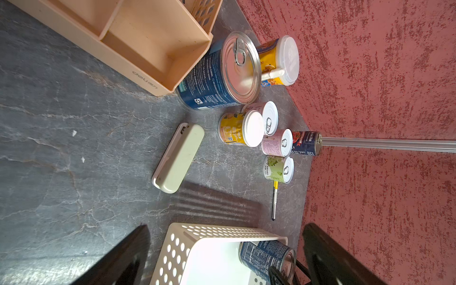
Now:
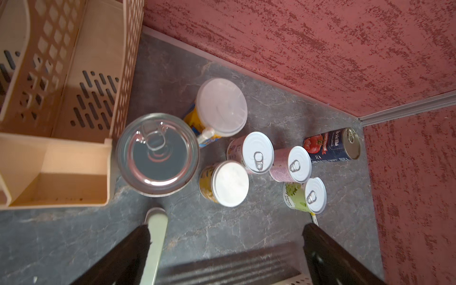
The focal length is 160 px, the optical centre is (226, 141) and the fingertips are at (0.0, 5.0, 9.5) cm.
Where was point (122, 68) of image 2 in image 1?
out of view
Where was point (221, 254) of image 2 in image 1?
[217, 188]
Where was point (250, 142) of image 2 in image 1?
[267, 108]
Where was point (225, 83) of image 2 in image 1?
[294, 45]
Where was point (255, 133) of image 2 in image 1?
[271, 103]
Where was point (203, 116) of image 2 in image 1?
[278, 59]
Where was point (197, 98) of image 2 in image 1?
[279, 43]
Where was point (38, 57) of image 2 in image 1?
out of view
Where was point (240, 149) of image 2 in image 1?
[260, 109]
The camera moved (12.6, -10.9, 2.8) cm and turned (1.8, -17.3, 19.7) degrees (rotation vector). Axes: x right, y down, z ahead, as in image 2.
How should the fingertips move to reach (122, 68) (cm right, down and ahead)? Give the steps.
Match in image 1: out of view, so can't triangulate
Depth ≈ 19.1 cm
Right of the camera ≈ -12.4 cm
Down from the camera ≈ -8.2 cm
From the fingertips = (right, down, depth) - fingertips = (-12.4, -8.2, 19.1) - (0.0, 5.0, 9.5) = (-12.4, -13.2, 9.6) cm
Would closing now pinch that exact spot? no
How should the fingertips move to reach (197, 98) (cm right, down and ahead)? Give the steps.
Match in image 1: (279, 43)
Lens distortion: small
With the camera's turn undone = (279, 43) rotated by (-1.8, 17.3, -19.7) degrees = (295, 16)
Shift in x = 295 - 197 = 98 px
Pixels from centre = 295 - 226 = 69 px
Depth = (focal length * move right - pixels from centre * move ahead) / shift = (160 * 12.6 - 69 * 2.8) / 98 = (2016 - 193.2) / 98 = 1822.8 / 98 = 18.6 cm
Right of the camera ≈ -3.3 cm
Down from the camera ≈ -4.7 cm
From the fingertips = (right, down, depth) - fingertips = (-3.3, -4.7, 18.6) - (0.0, 5.0, 9.5) = (-3.3, -9.7, 9.1) cm
Would closing now pinch that exact spot? no
